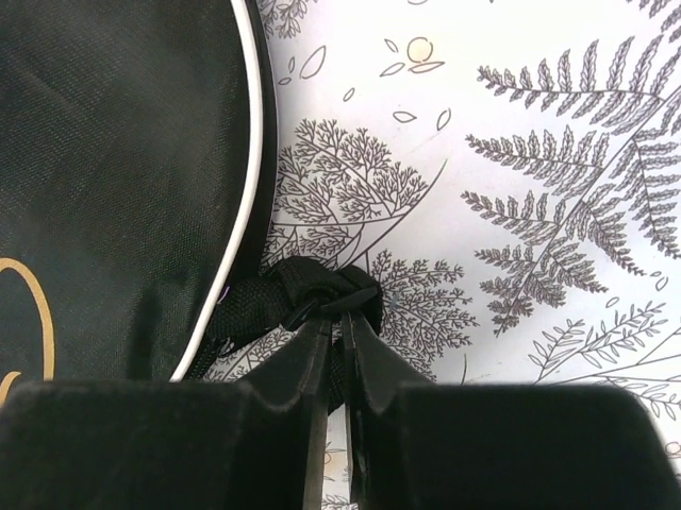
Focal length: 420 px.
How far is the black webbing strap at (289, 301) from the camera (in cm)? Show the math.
Physical span ≈ 5.8 cm
Opposite edges: (214, 312), (379, 288)
Span in the image = √((379 - 214)² + (312 - 288)²) = 167 px
Distance = focal length · physical span / span in the image = 420 · 5.8 / 167 = 14.6 cm
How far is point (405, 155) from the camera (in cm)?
13.4
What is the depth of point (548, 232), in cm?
13.9
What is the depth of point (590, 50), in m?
0.12
